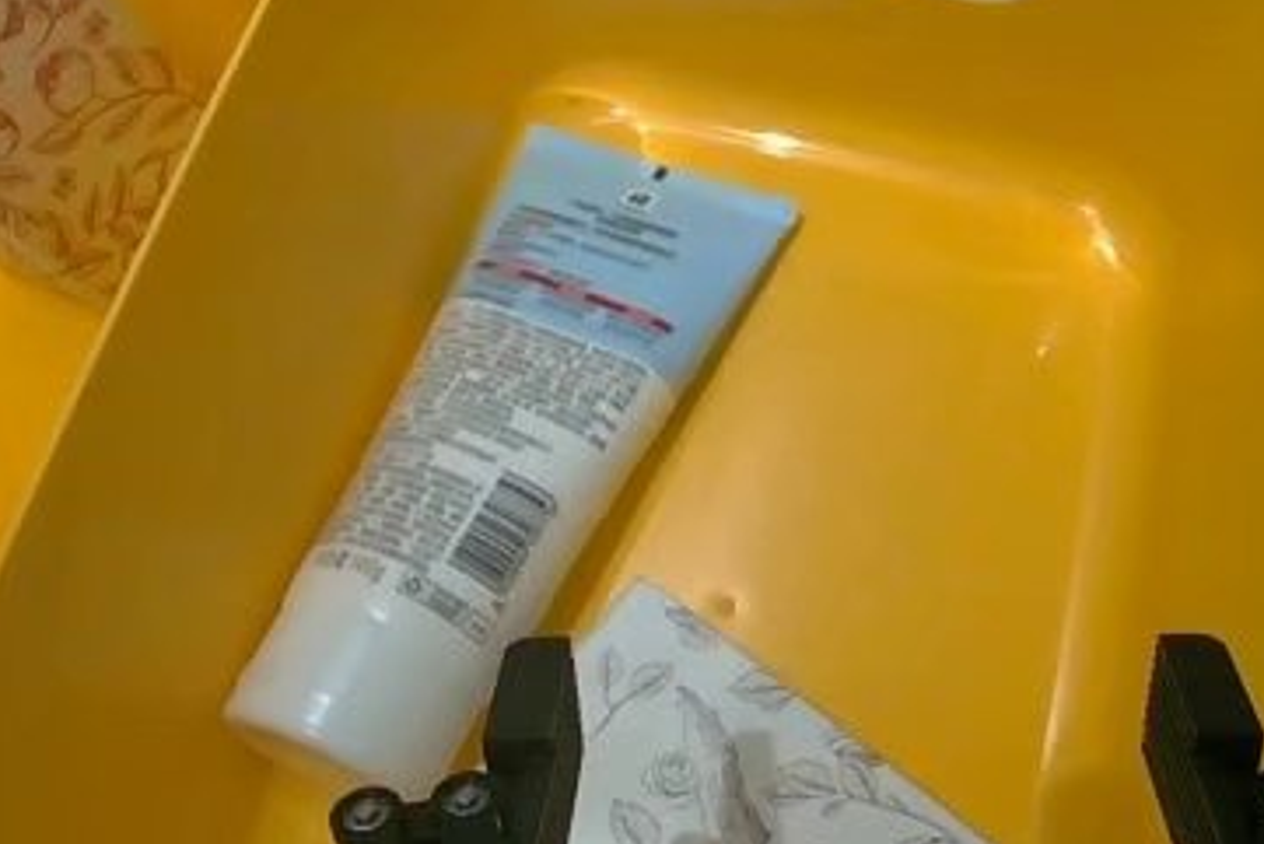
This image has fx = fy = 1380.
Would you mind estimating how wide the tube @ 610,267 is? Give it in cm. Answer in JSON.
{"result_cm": 5.5}
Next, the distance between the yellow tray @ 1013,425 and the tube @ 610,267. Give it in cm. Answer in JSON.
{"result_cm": 10.8}
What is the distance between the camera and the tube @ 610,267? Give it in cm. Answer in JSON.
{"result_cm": 34.0}
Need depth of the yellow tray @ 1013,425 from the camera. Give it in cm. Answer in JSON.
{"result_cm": 34.7}
